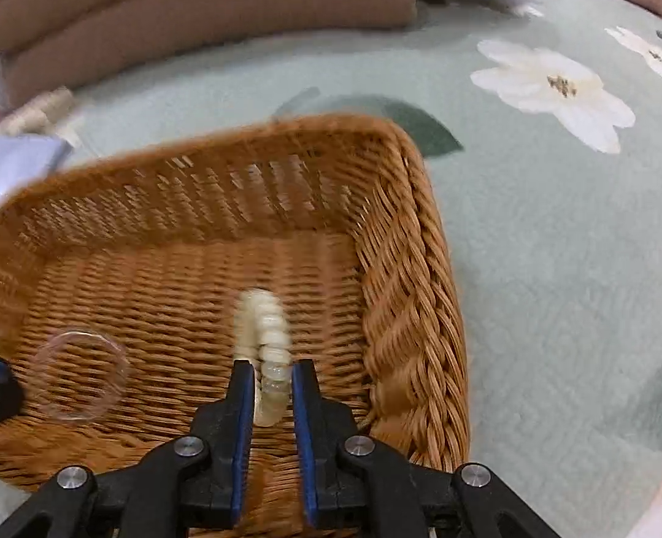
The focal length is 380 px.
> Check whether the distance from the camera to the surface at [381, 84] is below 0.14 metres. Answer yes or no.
No.
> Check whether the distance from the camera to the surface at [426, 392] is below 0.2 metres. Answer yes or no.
Yes.
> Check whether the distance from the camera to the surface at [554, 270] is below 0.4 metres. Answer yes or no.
Yes.
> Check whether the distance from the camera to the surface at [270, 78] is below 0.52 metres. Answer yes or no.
Yes.
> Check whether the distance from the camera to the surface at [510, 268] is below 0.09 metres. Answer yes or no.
No.
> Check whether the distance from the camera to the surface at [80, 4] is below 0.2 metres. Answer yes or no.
No.
